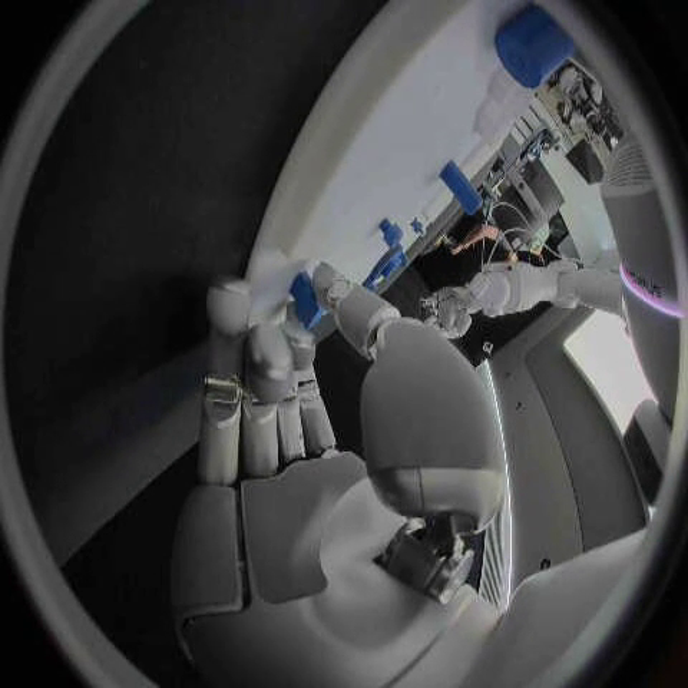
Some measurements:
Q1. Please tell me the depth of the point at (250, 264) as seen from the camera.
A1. 85 millimetres

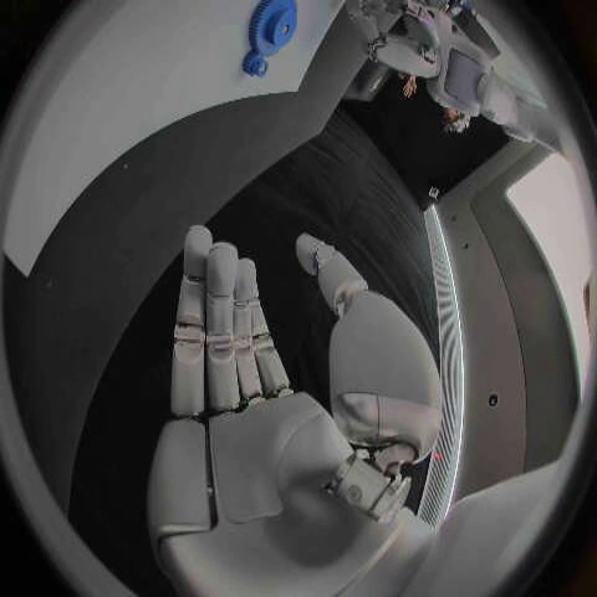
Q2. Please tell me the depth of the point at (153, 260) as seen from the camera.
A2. 189 millimetres

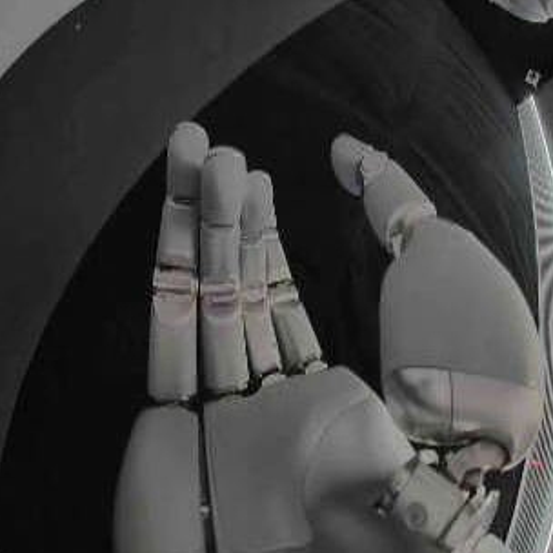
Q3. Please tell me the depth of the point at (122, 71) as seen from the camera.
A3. 139 millimetres

